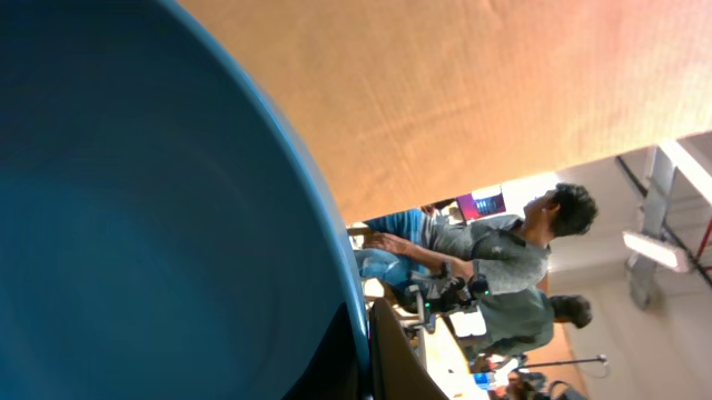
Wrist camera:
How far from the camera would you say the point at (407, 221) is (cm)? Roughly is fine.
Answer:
~137 centimetres
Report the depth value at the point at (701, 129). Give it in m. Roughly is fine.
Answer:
~0.33 metres
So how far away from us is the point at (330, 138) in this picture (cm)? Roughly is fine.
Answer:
~36 centimetres
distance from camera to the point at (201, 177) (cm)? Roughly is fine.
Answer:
~12 centimetres
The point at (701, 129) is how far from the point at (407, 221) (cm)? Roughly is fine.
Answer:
~105 centimetres
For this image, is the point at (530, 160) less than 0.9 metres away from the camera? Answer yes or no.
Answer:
yes
